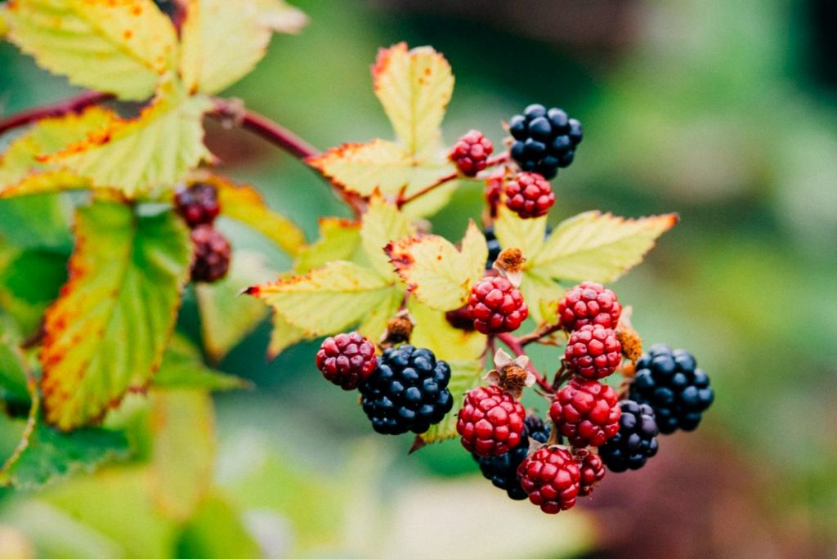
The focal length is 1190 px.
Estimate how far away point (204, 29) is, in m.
0.301
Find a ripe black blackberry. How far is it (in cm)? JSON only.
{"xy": [407, 391], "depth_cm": 24.1}
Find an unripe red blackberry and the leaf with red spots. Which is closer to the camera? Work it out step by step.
Unripe red blackberry: at (586, 413), depth ≈ 24.4 cm
Leaf with red spots: at (112, 311), depth ≈ 31.4 cm
Depths: 24.4 < 31.4
Closer: unripe red blackberry
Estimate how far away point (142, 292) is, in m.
0.318
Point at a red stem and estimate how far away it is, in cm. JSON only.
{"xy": [530, 367], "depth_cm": 25.7}
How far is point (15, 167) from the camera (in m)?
0.310
